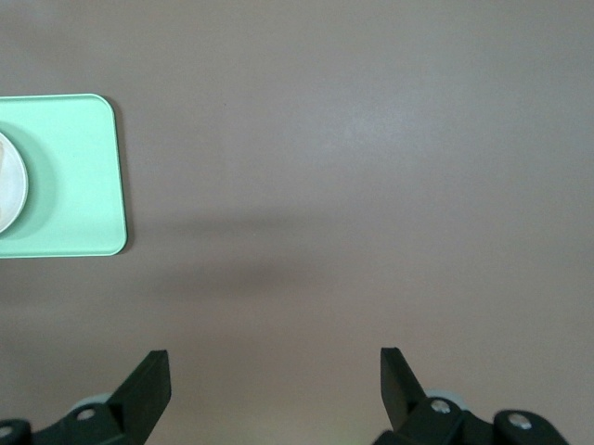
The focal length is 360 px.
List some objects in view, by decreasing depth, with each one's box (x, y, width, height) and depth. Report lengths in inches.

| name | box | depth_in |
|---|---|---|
| white round bowl | [0, 133, 28, 100] | 23.5 |
| mint green tray | [0, 95, 126, 163] | 23.1 |

